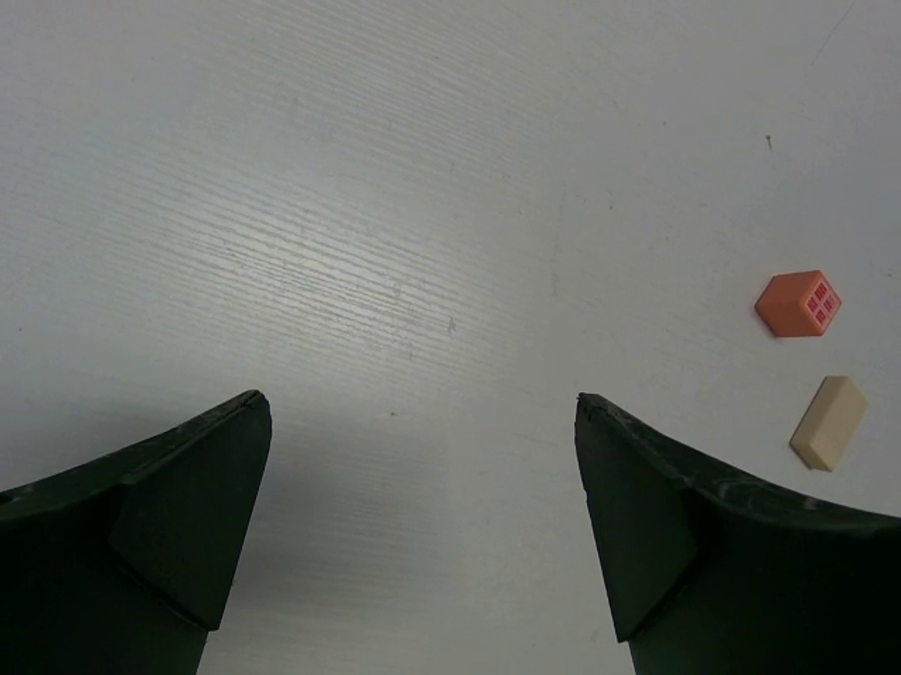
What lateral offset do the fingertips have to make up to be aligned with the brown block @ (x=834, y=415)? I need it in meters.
Right 0.265 m

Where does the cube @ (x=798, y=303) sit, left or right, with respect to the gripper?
Right

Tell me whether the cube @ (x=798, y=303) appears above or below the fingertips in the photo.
Above

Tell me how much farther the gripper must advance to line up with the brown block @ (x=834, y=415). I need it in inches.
4.4 in

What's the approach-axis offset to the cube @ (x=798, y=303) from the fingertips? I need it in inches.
5.8 in

